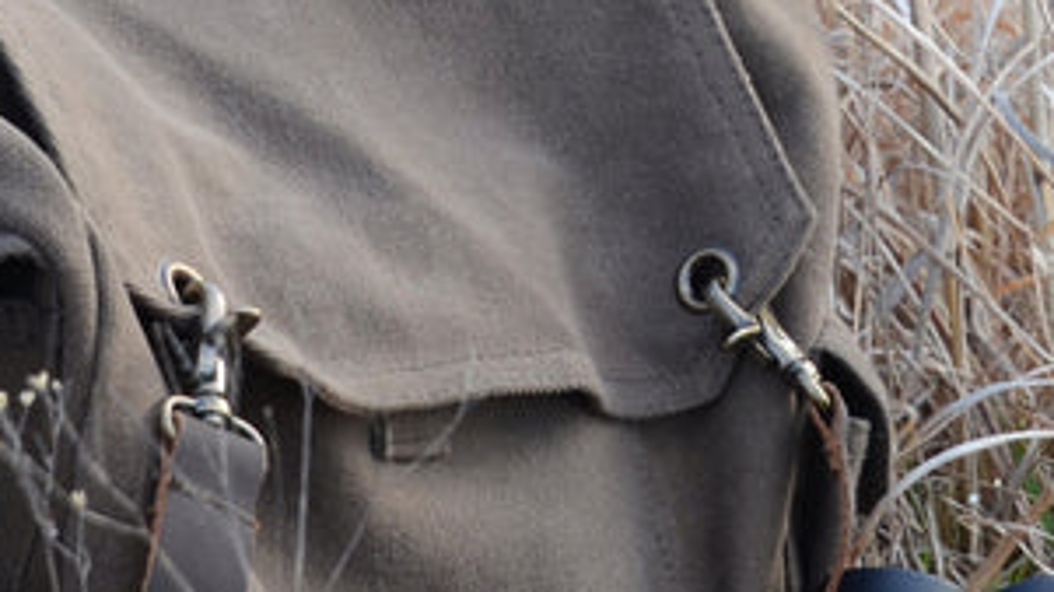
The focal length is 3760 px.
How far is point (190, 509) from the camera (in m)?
0.952
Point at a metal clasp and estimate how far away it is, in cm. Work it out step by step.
Pixel: (208, 352)
Edge pixels: (187, 264), (215, 425)
Apparent span = √((215 − 187)² + (425 − 264)²) = 163 px
True span ≈ 4.2 cm
Distance from the camera = focal length × true span ÷ apparent span = 3760 × 4.2 ÷ 163 = 96.9 cm
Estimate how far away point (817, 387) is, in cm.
107.3
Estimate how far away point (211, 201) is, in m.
1.019
